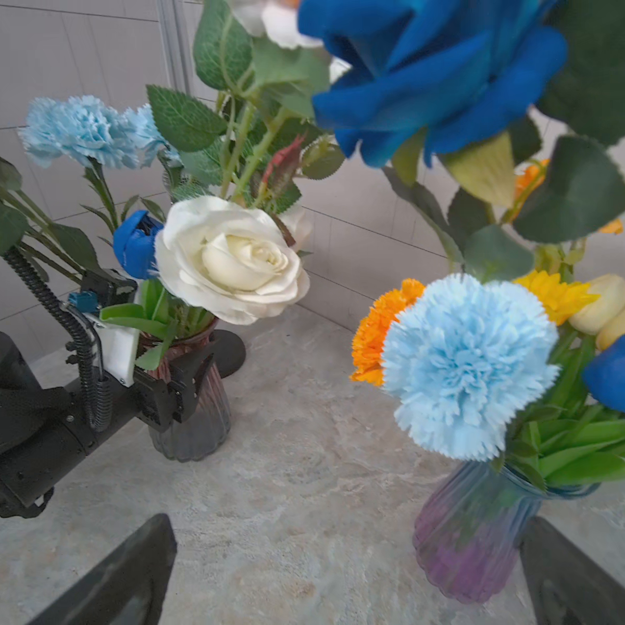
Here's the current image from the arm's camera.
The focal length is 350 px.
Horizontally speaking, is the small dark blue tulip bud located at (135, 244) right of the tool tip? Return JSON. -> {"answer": false}
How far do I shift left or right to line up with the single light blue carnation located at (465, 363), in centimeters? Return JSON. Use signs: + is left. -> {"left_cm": -4.3}
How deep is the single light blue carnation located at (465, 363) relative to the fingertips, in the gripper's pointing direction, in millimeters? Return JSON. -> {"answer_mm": 49}
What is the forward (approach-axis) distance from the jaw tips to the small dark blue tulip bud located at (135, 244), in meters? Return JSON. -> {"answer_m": 0.148}
